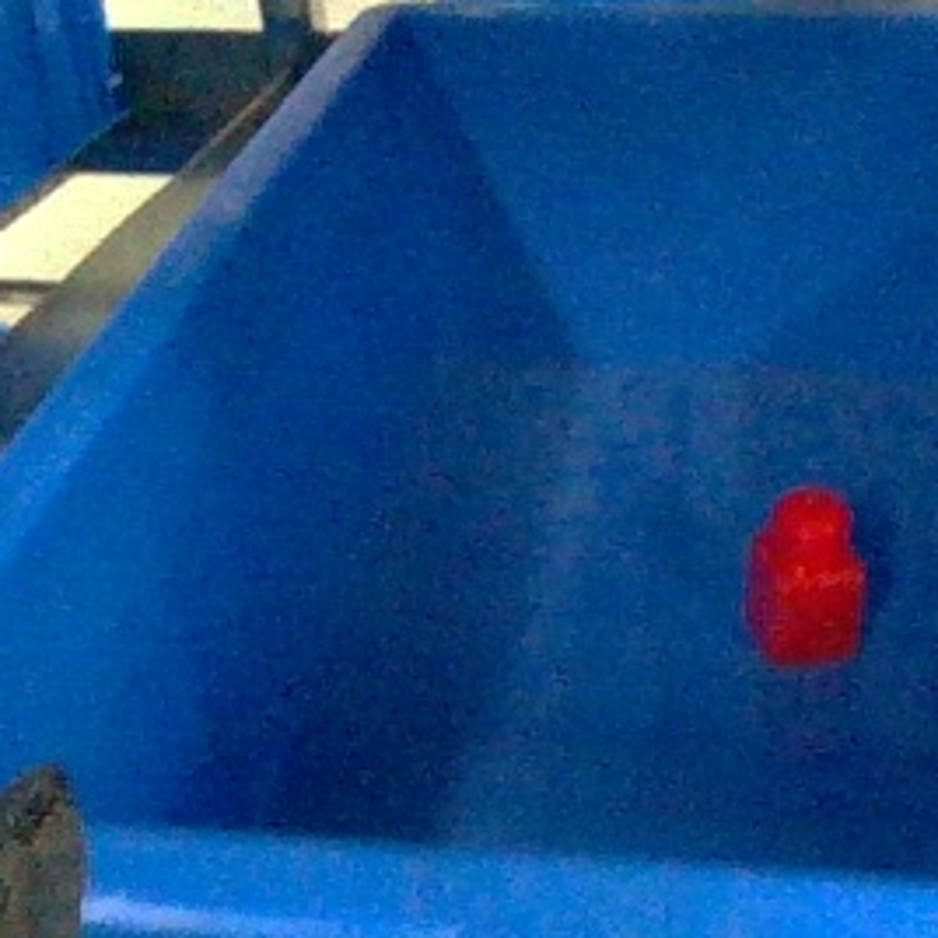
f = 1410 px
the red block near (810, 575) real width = 3.9cm
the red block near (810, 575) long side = 6.4cm
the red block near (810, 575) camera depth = 47.2cm
